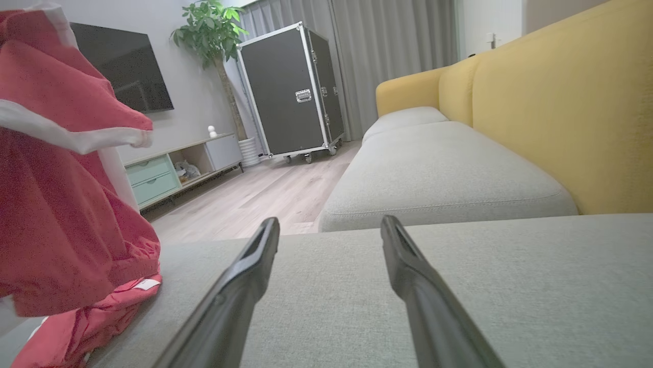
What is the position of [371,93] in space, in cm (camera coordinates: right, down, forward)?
(58.7, -146.3, 332.2)

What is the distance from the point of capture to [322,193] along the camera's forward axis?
1796 millimetres

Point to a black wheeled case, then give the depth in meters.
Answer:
(291,92), 2.507 meters

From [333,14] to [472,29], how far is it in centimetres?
169.6

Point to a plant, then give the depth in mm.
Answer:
(209, 30), 2701 mm

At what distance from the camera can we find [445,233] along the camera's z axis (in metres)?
0.368

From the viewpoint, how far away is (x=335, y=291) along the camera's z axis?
28.9cm

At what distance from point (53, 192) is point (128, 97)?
2573 mm

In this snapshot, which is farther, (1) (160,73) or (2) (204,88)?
(2) (204,88)

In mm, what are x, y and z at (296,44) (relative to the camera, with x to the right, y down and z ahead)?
(-285, -1482, 2317)

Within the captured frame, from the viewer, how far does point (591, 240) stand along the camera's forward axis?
29.1cm

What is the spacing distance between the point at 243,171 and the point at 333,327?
314.3 cm

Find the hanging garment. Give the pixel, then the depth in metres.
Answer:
(56, 194), 0.209 metres

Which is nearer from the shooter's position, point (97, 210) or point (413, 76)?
point (97, 210)

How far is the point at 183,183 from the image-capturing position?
2.365m

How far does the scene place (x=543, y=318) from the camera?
0.207 meters

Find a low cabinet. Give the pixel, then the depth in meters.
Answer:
(168, 171), 2.162 meters

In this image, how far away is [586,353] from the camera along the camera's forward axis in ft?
0.567

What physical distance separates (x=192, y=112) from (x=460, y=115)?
2.751 metres

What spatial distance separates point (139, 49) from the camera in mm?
2239

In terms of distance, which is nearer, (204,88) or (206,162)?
(206,162)
